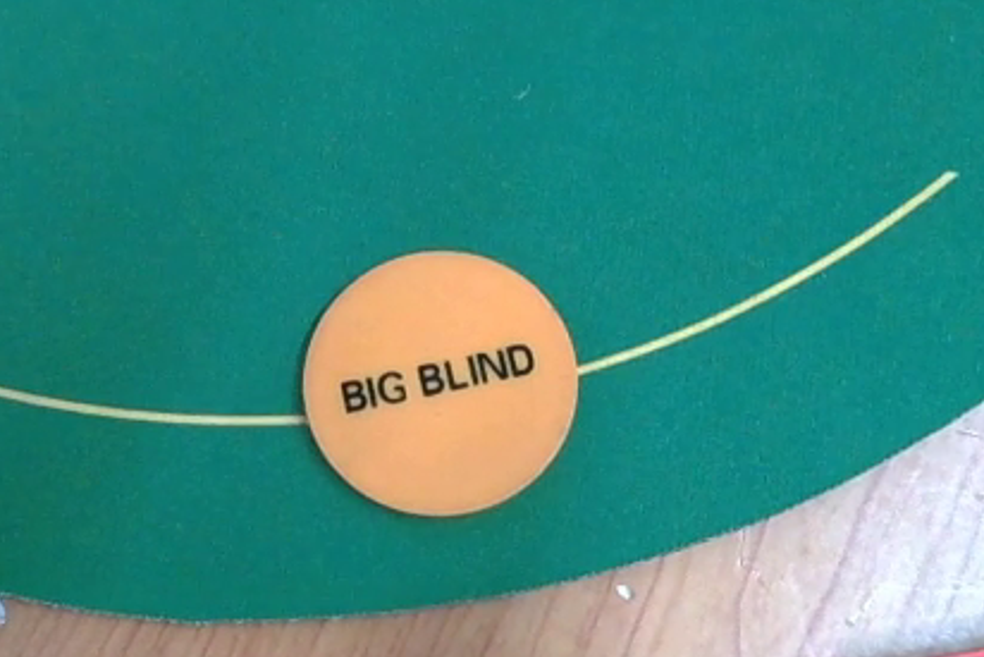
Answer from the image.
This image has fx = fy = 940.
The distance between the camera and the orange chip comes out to 16.7 cm.
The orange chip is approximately 4.8 cm in width.
